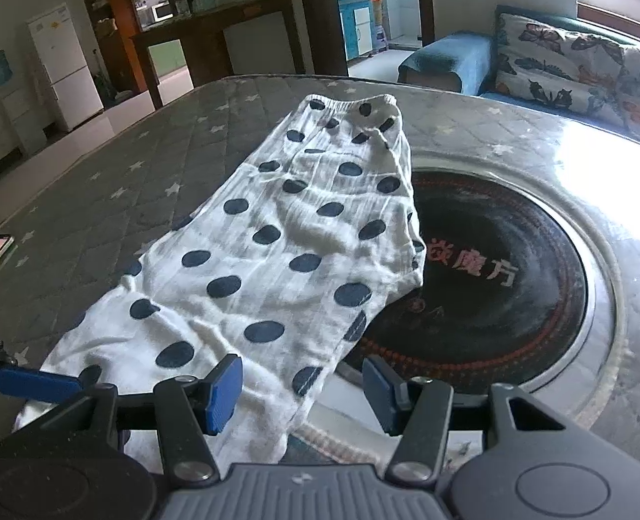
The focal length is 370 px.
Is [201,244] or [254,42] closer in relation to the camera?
[201,244]

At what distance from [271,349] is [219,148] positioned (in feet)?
1.047

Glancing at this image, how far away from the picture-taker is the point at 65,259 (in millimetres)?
325

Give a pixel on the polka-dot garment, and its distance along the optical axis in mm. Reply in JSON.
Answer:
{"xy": [296, 245], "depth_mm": 280}

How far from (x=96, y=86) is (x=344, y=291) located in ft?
14.901

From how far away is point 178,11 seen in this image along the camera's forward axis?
197.4cm

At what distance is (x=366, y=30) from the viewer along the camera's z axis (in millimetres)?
3026

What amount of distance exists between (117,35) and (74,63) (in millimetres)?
655

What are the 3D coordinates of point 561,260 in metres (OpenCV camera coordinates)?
(0.190, -0.002, 0.249)

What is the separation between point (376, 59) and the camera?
311.3cm

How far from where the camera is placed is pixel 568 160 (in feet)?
1.135

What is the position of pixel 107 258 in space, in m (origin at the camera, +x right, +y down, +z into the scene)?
(-0.201, -0.003, 0.312)

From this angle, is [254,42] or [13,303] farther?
[254,42]

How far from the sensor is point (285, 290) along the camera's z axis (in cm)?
24.3

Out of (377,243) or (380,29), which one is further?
(380,29)

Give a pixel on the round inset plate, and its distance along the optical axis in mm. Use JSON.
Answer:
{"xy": [502, 277], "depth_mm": 247}

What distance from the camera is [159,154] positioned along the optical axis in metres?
0.468

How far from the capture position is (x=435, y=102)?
0.478 m

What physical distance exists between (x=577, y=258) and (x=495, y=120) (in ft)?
0.833
